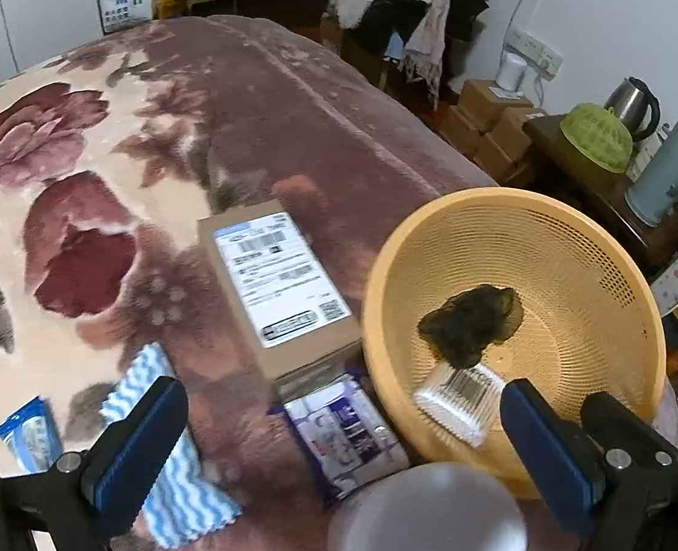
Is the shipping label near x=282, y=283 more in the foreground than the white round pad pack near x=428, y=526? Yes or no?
no
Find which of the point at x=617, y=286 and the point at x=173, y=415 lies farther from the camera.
the point at x=617, y=286
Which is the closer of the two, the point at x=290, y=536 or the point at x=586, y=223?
the point at x=290, y=536
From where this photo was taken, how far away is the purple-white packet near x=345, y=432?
29.2 centimeters
